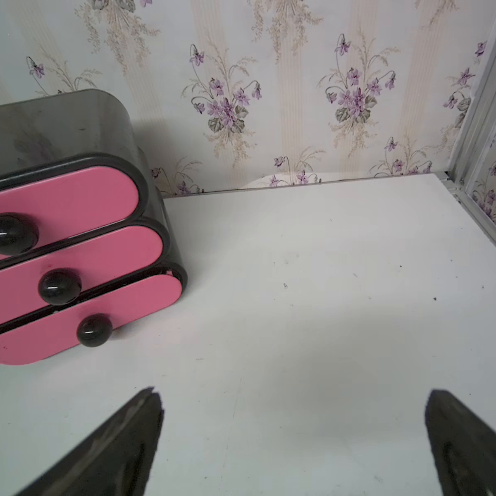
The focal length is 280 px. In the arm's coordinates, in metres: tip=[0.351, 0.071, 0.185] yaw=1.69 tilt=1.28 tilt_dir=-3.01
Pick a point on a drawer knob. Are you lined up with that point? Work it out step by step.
Drawer knob: pixel (8, 230)
Going straight down, the gripper lands at: (302, 492)
Error right in the picture ≈ -0.204 m
Error up in the picture ≈ 0.118 m
Picture right, in the arm's axes = (cos(yaw), sin(yaw)) = (cos(1.69), sin(1.69)) = (-0.119, 0.993)
Picture up, in the arm's axes = (-sin(yaw), cos(yaw)) = (-0.993, -0.119)
Move = error right · picture right + error up · picture up = -0.204 · (-0.119, 0.993) + 0.118 · (-0.993, -0.119) = (-0.093, -0.217) m
Goal = tip + move = (0.351, 0.071) + (-0.093, -0.217) = (0.258, -0.146) m
Distance to move = √((-0.093)² + (-0.217)²) = 0.236 m
Lined up (within 0.02 m)? 0.236 ≥ 0.02, so no
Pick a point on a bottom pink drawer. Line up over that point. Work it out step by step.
Bottom pink drawer: pixel (39, 339)
Going straight down, the gripper lands at: (302, 492)
Error right in the picture ≈ -0.260 m
Error up in the picture ≈ 0.107 m
Picture right, in the arm's axes = (cos(yaw), sin(yaw)) = (cos(1.69), sin(1.69)) = (-0.119, 0.993)
Picture up, in the arm's axes = (-sin(yaw), cos(yaw)) = (-0.993, -0.119)
Move = error right · picture right + error up · picture up = -0.260 · (-0.119, 0.993) + 0.107 · (-0.993, -0.119) = (-0.075, -0.271) m
Goal = tip + move = (0.351, 0.071) + (-0.075, -0.271) = (0.276, -0.200) m
Distance to move = √((-0.075)² + (-0.271)²) = 0.281 m
Lined up before moving (within 0.02 m)? 0.281 ≥ 0.02, so no
